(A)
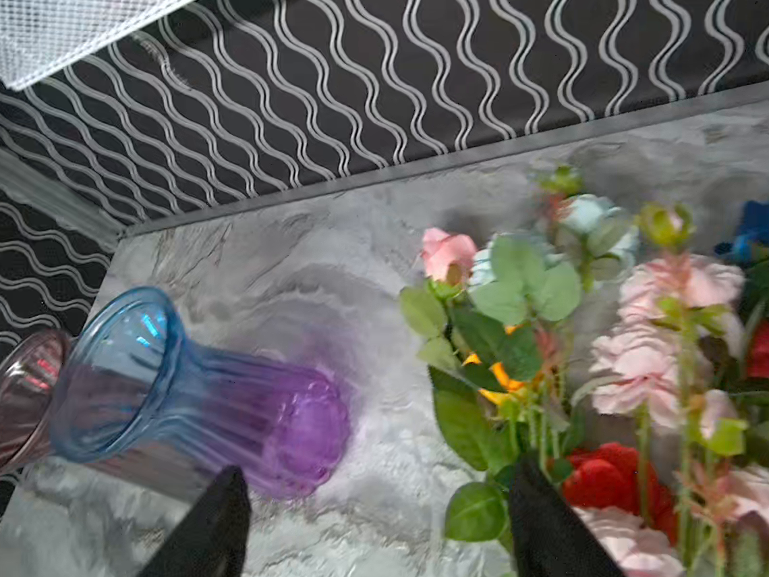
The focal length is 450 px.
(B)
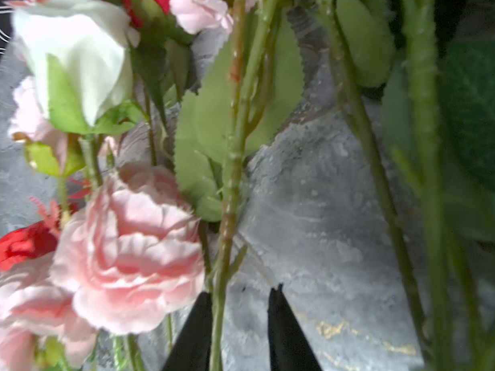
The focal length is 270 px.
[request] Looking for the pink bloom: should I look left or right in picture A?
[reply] right
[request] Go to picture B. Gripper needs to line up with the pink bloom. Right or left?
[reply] left
